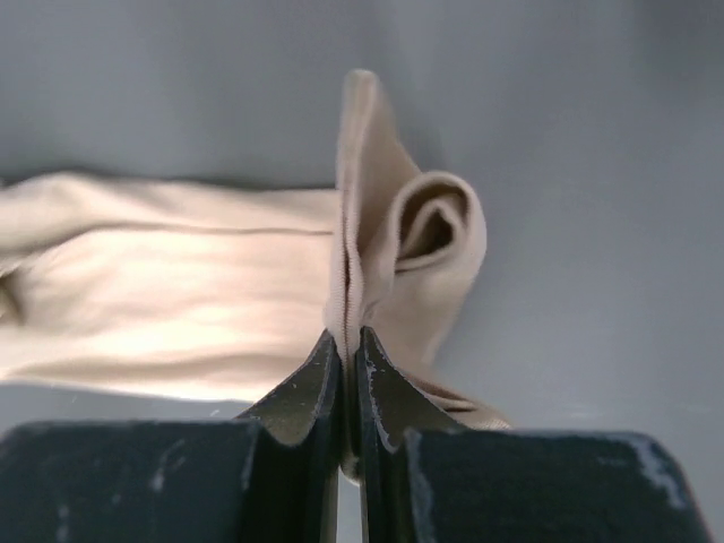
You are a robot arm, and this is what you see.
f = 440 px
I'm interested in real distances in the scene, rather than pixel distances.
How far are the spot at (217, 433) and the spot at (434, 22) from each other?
9.0 in
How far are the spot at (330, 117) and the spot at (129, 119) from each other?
4.9 in
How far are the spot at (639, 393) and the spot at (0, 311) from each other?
16.7 in
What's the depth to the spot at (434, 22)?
8.4 in
